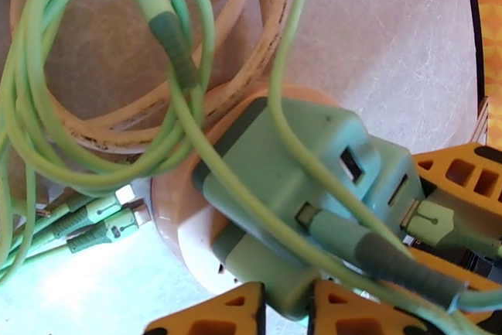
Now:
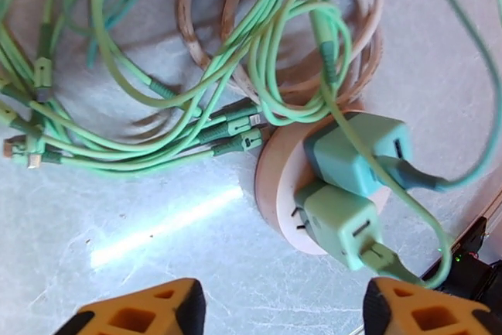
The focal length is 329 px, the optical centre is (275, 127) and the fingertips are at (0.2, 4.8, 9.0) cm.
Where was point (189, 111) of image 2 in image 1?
[5, 213]
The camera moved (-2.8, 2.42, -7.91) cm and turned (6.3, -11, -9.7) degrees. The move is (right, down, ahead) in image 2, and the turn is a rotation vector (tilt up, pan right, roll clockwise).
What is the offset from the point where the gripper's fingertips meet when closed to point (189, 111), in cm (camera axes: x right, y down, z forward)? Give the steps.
Same point in image 1: (5, 213)
Lens distortion: too large to triangulate
Depth ≈ 16.6 cm
Right of the camera = (x - centre x) × depth / focal length = (189 - 275) × 16.6 / 329 = -4.3 cm
Down from the camera = (y - centre y) × depth / focal length = (111 - 127) × 16.6 / 329 = -0.8 cm
From the fingertips = (right, down, depth) - fingertips = (-4.3, -0.8, 16.6) - (0.2, 4.8, 9.0) = (-4.5, -5.6, 7.6) cm
Between the fingers? no
